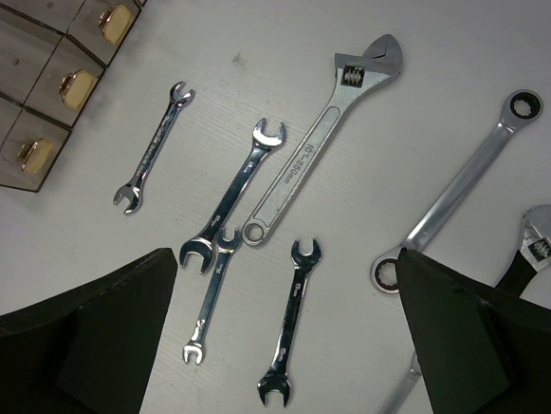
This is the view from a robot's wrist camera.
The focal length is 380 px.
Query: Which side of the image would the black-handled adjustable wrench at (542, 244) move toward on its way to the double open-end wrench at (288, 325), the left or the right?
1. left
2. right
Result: 1
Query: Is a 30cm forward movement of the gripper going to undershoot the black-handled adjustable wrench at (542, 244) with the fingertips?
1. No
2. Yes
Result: 1
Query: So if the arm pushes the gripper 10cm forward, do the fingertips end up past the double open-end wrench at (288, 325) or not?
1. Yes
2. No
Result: 1
